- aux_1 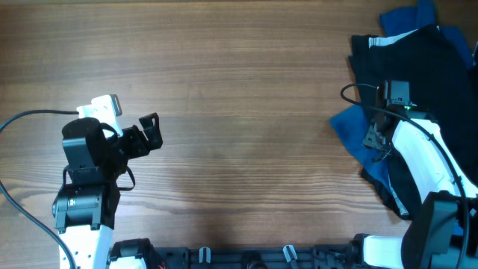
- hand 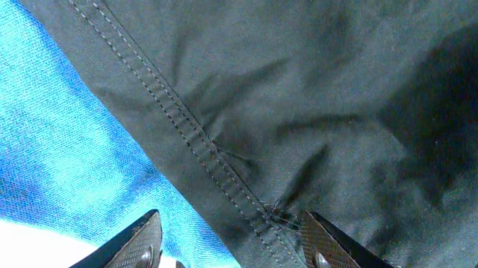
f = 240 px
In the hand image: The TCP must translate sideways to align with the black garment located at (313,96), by 4.4 centimetres right.
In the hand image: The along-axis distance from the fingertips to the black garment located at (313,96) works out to 6.4 centimetres.
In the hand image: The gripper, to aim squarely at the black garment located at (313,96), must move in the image up.
